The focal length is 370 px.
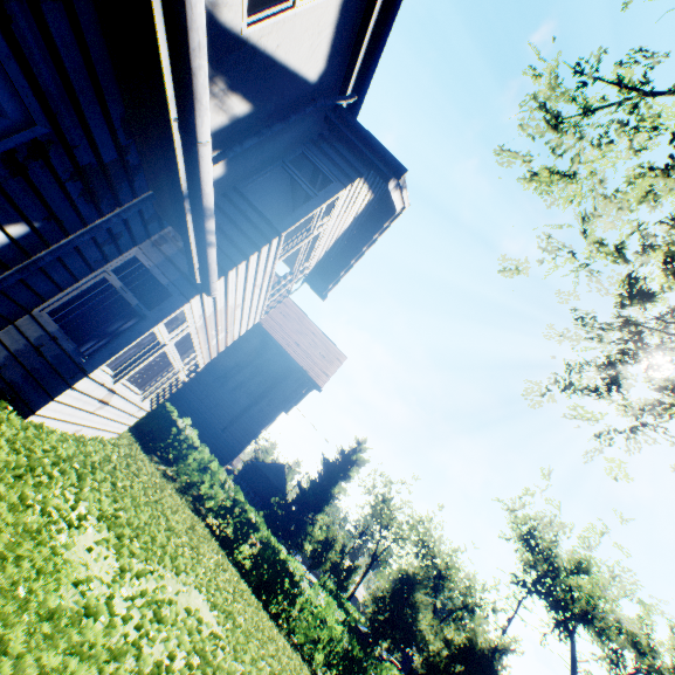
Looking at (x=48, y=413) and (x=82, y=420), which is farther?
(x=82, y=420)

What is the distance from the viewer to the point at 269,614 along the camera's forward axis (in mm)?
11465

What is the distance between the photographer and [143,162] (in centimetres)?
426

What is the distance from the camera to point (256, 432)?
17486 millimetres

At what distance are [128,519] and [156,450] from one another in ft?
25.7

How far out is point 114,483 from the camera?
19.6 ft

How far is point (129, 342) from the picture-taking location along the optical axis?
5.02 m

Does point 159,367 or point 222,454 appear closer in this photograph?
point 159,367

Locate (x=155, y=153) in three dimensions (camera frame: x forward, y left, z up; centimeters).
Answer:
(387, 194, 194)

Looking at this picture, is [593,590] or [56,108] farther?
[593,590]

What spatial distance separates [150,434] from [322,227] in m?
9.77

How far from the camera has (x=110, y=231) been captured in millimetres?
4770

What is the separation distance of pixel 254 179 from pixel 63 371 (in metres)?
4.17

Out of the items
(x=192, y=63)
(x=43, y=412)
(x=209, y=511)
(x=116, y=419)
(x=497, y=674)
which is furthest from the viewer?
(x=497, y=674)

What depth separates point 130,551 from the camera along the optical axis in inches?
194

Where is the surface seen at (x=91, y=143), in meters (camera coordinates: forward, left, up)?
(3.63, 2.45, 1.93)

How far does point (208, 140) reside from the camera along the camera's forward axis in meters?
2.66

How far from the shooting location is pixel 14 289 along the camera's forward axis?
4.29 meters

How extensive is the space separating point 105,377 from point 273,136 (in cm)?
451

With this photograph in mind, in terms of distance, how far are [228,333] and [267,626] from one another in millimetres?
7781

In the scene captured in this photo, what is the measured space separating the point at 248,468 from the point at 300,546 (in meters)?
11.4

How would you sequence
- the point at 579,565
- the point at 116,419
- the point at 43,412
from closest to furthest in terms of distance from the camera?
1. the point at 43,412
2. the point at 116,419
3. the point at 579,565

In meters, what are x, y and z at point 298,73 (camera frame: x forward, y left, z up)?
(5.24, 0.56, 3.70)
